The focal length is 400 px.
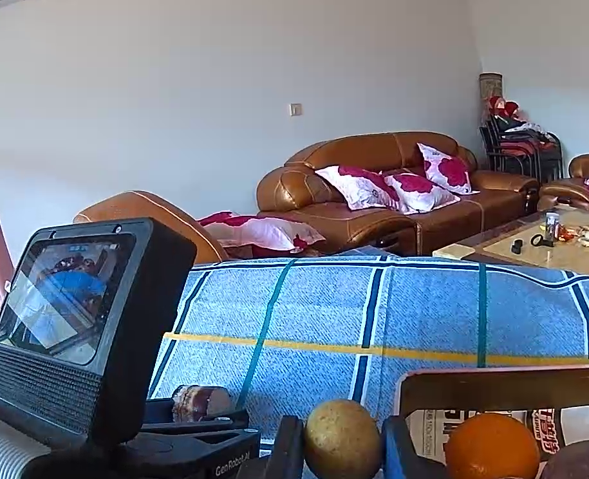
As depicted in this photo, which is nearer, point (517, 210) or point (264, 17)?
point (264, 17)

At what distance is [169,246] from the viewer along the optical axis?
13.4 cm

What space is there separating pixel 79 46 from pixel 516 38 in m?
4.014

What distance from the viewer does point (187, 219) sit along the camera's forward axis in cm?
115.5

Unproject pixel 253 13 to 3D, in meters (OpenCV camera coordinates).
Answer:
(-0.311, -1.562, 2.387)

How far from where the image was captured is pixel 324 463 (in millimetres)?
97

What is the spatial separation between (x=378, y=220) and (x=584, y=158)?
248.4cm

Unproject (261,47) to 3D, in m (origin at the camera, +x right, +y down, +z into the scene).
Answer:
(-0.251, -1.310, 2.459)

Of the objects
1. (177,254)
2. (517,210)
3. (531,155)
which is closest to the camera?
(177,254)

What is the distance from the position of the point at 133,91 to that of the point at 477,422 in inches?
93.03

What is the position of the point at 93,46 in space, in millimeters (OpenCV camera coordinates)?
(-1153, -1161, 1861)

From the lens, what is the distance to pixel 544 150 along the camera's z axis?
3148 mm

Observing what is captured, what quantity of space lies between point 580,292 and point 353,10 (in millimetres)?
3223

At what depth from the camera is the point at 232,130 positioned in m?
2.452

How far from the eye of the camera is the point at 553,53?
3.136 meters

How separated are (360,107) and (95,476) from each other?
124.25 inches

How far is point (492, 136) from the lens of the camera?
11.464 ft

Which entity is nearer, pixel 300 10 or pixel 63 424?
pixel 63 424

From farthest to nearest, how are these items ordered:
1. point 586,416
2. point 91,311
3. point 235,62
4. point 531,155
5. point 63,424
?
point 531,155
point 235,62
point 586,416
point 91,311
point 63,424

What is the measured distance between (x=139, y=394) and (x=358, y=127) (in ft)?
10.076

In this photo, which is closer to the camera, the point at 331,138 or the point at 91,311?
the point at 91,311

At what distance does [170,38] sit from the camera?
2.116 meters

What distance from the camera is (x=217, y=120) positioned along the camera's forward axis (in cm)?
238.2
